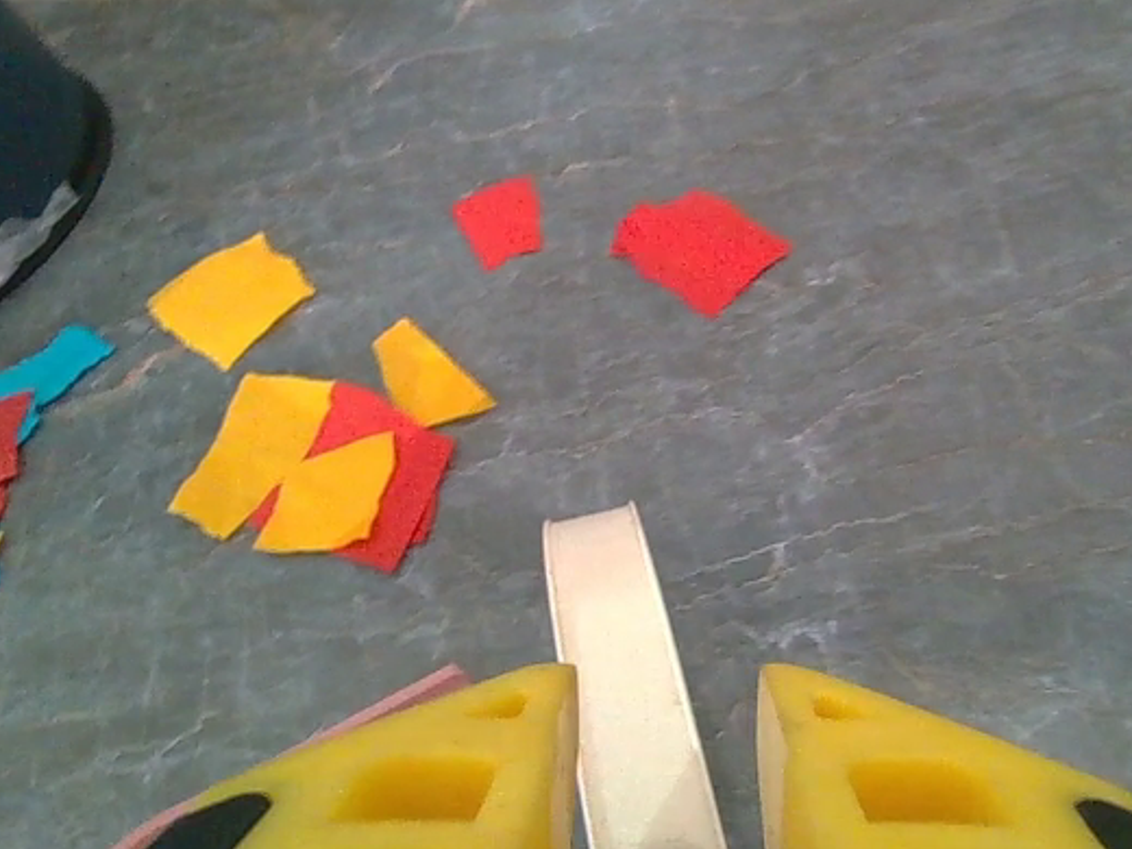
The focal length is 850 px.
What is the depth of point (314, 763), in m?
0.069
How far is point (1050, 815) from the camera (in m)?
0.062
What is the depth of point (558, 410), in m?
0.345
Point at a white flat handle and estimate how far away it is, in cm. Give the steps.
Pixel: (608, 608)
Edges: (579, 517), (654, 839)
Size in the image = √((654 - 579)² + (839 - 517)²) = 331 px
Actual size ≈ 6.4 cm
Depth = focal length × actual size / size in the image = 850 × 6.4 / 331 = 16.4 cm
